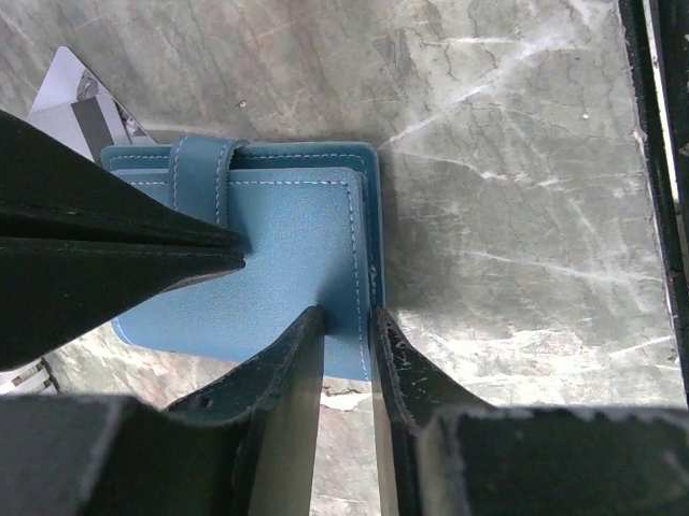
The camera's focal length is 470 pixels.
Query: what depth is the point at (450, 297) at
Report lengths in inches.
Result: 5.8in.
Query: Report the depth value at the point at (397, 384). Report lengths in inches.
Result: 3.3in.
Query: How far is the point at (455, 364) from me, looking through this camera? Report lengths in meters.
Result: 0.157m.
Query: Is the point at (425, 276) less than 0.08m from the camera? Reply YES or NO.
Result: NO.
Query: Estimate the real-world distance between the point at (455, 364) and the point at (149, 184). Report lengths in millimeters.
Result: 117mm.
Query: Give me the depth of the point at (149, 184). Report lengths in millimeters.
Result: 151mm.
